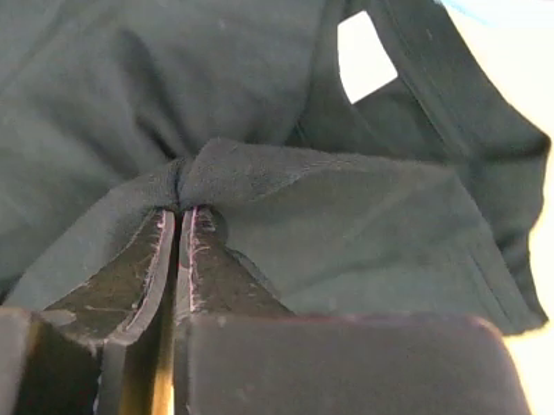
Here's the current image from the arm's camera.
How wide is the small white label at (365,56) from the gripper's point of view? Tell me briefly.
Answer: 0.8 in, roughly.
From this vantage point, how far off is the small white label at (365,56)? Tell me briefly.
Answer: Looks like 9.7 in.
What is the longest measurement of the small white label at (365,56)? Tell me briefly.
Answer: Probably 1.3 in.
